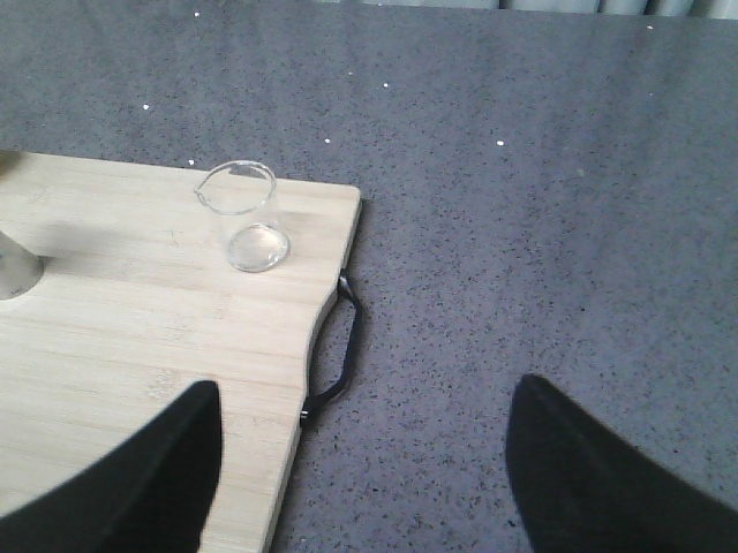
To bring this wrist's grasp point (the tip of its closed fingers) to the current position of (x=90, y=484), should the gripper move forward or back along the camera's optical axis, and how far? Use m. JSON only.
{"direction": "back", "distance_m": 0.040}

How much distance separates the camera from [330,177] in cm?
47.5

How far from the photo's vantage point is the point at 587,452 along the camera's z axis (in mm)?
83

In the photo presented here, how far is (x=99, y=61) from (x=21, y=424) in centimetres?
42.5

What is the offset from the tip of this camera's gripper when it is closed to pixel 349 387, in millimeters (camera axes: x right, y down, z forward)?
(-15, 44, 231)

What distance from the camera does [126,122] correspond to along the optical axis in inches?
20.90

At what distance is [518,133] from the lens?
50.9cm

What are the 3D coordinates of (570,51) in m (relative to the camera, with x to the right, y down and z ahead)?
(0.205, -0.223, 0.594)

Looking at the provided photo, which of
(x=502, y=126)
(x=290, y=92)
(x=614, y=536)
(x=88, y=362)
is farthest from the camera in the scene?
(x=290, y=92)

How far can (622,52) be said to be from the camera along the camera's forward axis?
23.22 inches

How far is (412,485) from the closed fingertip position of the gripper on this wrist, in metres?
0.213

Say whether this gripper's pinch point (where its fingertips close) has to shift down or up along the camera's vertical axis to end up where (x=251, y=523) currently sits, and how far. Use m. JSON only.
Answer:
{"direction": "down", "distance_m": 0.096}

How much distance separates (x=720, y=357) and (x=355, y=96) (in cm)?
37.8

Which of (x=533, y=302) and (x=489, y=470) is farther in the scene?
(x=533, y=302)

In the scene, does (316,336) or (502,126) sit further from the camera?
(502,126)

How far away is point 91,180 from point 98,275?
105 millimetres

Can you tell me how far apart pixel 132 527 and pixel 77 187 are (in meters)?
0.434

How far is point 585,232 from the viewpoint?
428 mm

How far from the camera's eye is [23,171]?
18.12 inches

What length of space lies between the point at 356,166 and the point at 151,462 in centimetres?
41.8

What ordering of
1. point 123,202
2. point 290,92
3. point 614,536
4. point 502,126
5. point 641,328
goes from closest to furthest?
point 614,536 → point 641,328 → point 123,202 → point 502,126 → point 290,92

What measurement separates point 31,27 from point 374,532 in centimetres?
67.3

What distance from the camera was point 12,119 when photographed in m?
0.537

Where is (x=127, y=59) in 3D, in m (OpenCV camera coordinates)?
(-0.260, -0.217, 0.602)

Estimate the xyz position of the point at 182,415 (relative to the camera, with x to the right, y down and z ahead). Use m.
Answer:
(-0.032, 0.026, 0.097)

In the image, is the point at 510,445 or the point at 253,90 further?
the point at 253,90

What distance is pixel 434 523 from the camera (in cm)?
29.6
